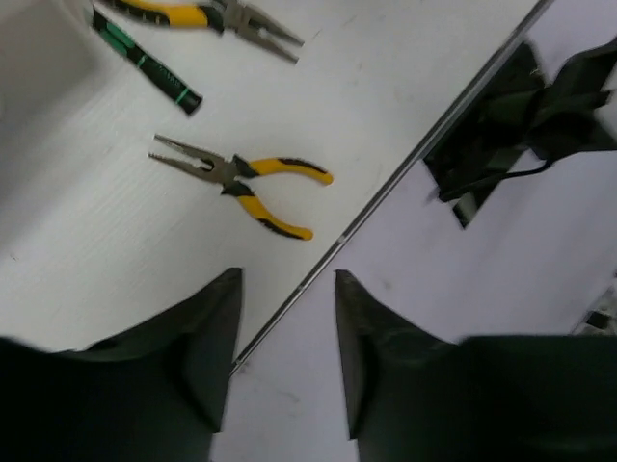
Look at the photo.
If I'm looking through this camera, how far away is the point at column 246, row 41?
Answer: 30.8 cm
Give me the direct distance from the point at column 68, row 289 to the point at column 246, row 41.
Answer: 24.2 cm
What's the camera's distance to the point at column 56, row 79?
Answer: 25.9 cm
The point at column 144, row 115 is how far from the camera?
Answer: 28.7 cm
